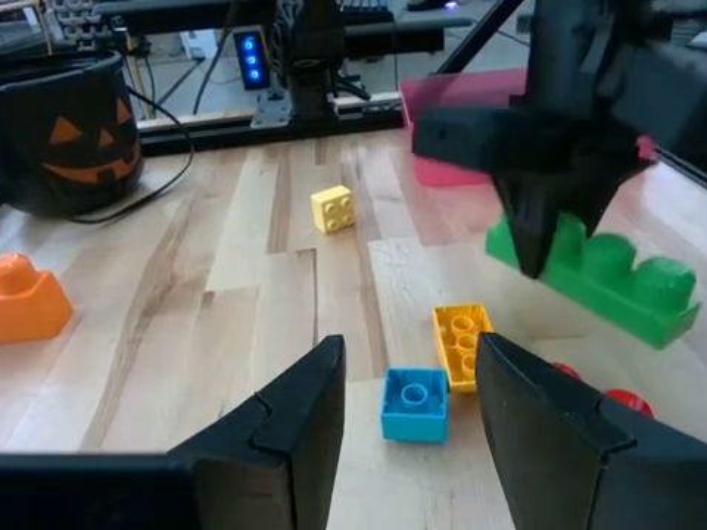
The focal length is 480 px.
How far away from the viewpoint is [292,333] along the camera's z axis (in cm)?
32.0

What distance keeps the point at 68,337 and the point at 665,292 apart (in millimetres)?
375

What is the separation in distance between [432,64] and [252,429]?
1.102m

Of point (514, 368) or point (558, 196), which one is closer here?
point (514, 368)

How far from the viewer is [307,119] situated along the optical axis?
635mm

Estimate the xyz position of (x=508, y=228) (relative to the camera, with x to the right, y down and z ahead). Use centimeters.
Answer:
(9.5, -2.2, 28.8)

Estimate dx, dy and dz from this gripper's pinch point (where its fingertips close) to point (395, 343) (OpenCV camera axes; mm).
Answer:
(13, 30, 193)

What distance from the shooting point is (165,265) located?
16.07 inches

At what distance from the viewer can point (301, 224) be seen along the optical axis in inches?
17.54

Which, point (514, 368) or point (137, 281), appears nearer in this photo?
point (514, 368)

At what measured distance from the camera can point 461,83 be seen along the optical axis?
0.594m

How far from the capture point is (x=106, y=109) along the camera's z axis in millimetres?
475

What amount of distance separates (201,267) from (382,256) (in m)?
0.151

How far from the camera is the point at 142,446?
0.257 m

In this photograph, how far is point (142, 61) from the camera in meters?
1.197

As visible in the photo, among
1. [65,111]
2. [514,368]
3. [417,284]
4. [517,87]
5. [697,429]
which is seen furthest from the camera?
[517,87]

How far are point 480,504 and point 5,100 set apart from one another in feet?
1.575

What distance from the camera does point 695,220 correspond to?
38.6cm

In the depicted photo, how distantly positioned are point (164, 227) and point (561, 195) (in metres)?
0.362

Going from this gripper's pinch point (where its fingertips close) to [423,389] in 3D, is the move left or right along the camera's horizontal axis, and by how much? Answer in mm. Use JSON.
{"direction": "right", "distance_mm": 21}

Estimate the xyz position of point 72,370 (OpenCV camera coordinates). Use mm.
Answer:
(-181, 68, 312)

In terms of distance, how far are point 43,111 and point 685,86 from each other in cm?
48.3

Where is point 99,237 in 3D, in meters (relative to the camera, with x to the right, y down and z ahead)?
(-0.240, -0.026, 0.460)

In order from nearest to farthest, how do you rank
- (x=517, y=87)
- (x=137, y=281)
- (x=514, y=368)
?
(x=514, y=368) < (x=137, y=281) < (x=517, y=87)

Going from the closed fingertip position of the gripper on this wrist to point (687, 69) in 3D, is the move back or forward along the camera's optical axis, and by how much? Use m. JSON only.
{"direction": "forward", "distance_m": 0.081}

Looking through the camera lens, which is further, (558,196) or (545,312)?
(545,312)

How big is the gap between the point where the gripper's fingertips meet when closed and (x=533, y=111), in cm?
16.1
